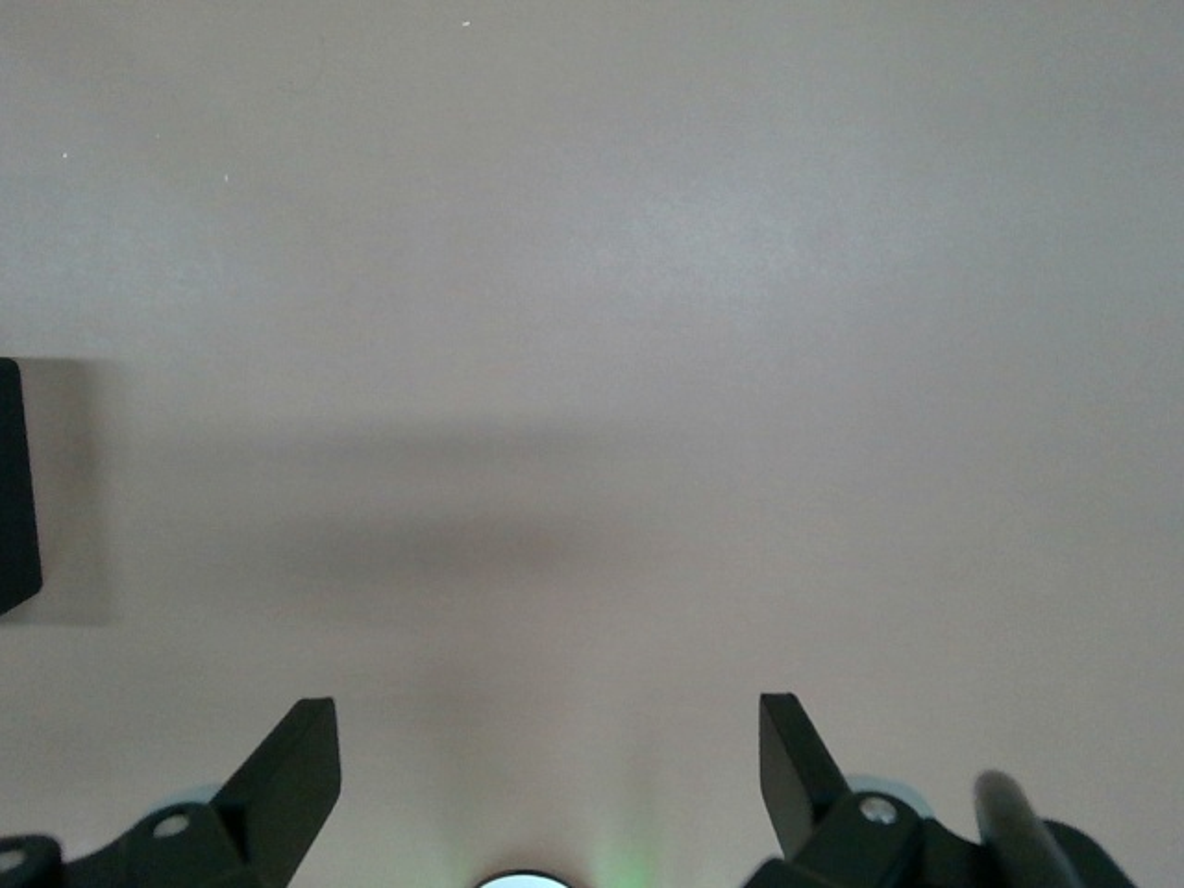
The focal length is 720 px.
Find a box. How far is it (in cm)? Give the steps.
Pixel: (13, 489)
Endpoints: (21, 372), (21, 604)
Apparent size = 604 − 372 = 232 px
Physical size ≈ 21.2 cm
Distance = focal length × physical size ÷ apparent size = 720 × 21.2 ÷ 232 = 65.8 cm
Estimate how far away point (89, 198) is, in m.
0.616
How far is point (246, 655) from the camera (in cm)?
68.6
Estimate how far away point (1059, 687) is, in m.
0.665
